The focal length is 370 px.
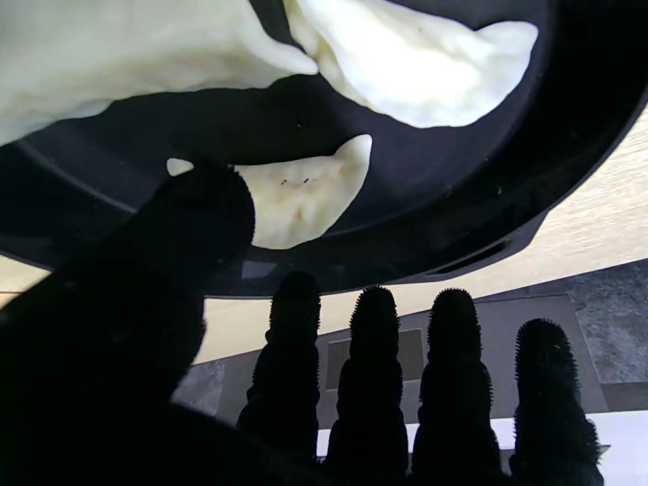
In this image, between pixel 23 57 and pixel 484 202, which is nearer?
pixel 23 57

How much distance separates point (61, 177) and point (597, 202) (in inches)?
11.27

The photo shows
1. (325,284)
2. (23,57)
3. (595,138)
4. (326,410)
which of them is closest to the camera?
(23,57)

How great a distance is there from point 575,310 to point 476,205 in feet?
0.915

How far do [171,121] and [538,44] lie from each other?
12.5 centimetres

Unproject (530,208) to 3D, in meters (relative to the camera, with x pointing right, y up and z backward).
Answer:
(0.094, 0.015, -0.165)

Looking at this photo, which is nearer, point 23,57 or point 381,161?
point 23,57

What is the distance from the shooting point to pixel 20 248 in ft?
0.445

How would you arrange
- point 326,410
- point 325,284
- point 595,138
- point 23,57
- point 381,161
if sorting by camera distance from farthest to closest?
point 326,410
point 325,284
point 381,161
point 595,138
point 23,57

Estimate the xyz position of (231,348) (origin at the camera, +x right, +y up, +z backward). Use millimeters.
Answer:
(-125, -142, -498)

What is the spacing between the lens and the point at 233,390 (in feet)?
1.635

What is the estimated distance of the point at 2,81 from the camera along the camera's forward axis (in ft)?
0.251

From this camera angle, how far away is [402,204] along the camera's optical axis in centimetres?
20.0

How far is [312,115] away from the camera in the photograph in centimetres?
13.6

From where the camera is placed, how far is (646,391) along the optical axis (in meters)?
0.327

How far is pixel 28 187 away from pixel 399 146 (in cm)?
14.2

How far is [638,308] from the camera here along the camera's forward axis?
14.37 inches

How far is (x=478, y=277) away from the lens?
336 millimetres

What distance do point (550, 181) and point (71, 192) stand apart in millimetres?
197

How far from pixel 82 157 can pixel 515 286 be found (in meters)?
0.380

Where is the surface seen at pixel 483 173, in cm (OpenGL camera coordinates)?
(7.7, 3.4, -17.6)

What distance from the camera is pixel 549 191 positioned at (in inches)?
6.12
